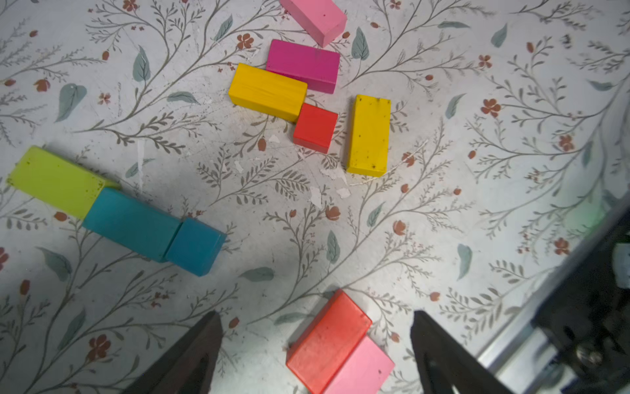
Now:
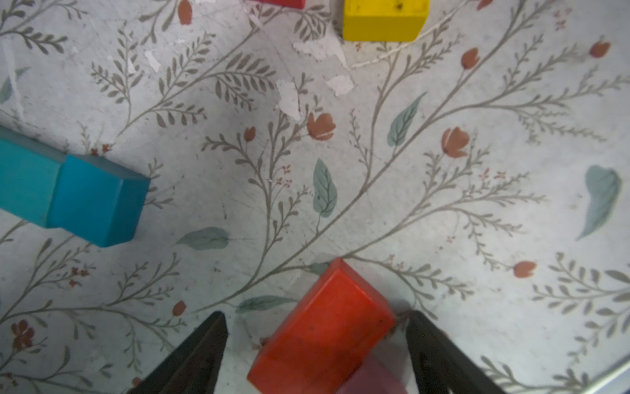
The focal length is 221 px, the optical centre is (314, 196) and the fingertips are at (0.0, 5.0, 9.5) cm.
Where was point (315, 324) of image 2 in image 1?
[329, 325]
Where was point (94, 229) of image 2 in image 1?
[195, 264]
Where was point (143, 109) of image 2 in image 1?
[228, 192]
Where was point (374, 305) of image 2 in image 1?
[361, 314]
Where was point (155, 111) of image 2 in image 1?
[236, 194]
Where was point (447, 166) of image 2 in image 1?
[395, 239]
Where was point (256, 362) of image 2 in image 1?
[291, 353]
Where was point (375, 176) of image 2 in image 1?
[360, 242]
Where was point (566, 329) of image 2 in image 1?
[456, 330]
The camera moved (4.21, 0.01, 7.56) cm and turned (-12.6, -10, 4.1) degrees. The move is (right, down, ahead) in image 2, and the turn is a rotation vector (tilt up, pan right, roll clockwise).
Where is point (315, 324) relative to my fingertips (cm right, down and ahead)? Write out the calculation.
In image 1: (329, 325)
Lens distortion: small
Without the rotation = (329, 325) rotated by (12.6, 10, -4.1) degrees = (372, 266)
Shift in y = 266 − 324 = -58 px
Pixels from centre = 266 − 196 = 70 px
Depth = (focal length × move down − pixels from centre × move ahead) ÷ shift = (221 × 0.01 − 70 × 7.56) ÷ (-58) = (2.21 − 529.2) ÷ (-58) = -526.99 ÷ (-58) = 9.1 cm
Right of the camera ≈ 0.0 cm
Down from the camera ≈ 4.9 cm
From the fingertips = (right, down, depth) − fingertips = (0.0, 4.9, 9.1) − (0.0, 5.0, 9.5) = (0.0, -0.1, -0.4) cm
Between the fingers? yes
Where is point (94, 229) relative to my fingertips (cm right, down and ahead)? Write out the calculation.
In image 1: (195, 264)
Lens distortion: small
Without the rotation = (195, 264) rotated by (12.6, 10, -4.1) degrees = (248, 217)
Shift in x = 248 − 94 = 154 px
Pixels from centre = 248 − 314 = -66 px
Depth = (focal length × move right − pixels from centre × move ahead) ÷ shift = (221 × 4.21 − (-66) × 7.56) ÷ 154 = (930.41 − (-498.96)) ÷ 154 = 1429.37 ÷ 154 = 9.3 cm
Right of the camera = (x − centre x) × depth ÷ focal length = (94 − 314) × 9.3 ÷ 221 = -9.3 cm
Down from the camera = (y − centre y) × depth ÷ focal length = (229 − 196) × 9.3 ÷ 221 = 1.4 cm
From the fingertips = (right, down, depth) − fingertips = (-9.3, 1.4, 9.3) − (0.0, 5.0, 9.5) = (-9.3, -3.6, -0.2) cm
Between the fingers? no
